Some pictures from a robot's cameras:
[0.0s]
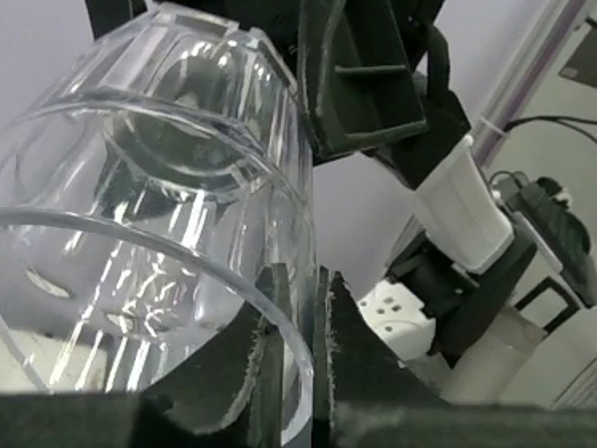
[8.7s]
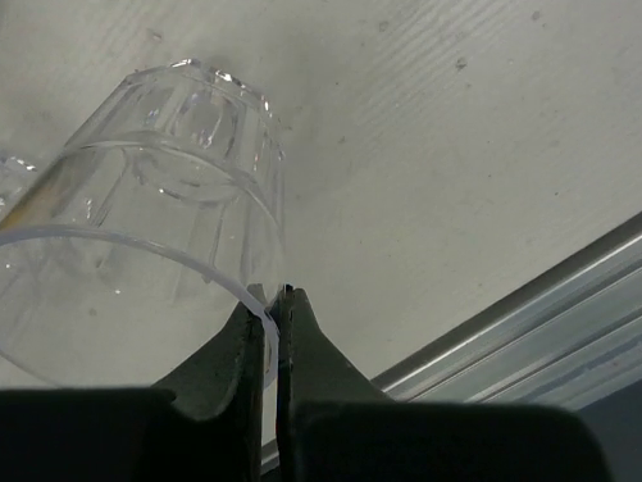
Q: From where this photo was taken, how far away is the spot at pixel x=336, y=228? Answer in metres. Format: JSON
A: {"estimate_m": 0.246}
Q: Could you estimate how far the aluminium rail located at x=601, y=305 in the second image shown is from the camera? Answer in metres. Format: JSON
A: {"estimate_m": 0.264}
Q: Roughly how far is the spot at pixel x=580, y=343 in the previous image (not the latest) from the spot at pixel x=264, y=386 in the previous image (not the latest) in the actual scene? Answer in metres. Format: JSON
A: {"estimate_m": 2.638}
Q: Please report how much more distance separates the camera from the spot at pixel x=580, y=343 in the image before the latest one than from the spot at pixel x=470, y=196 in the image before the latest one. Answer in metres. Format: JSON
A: {"estimate_m": 1.980}
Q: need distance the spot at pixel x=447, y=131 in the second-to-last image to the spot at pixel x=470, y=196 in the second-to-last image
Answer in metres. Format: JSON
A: {"estimate_m": 0.105}
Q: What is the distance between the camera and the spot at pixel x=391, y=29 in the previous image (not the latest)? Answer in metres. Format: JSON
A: {"estimate_m": 0.218}
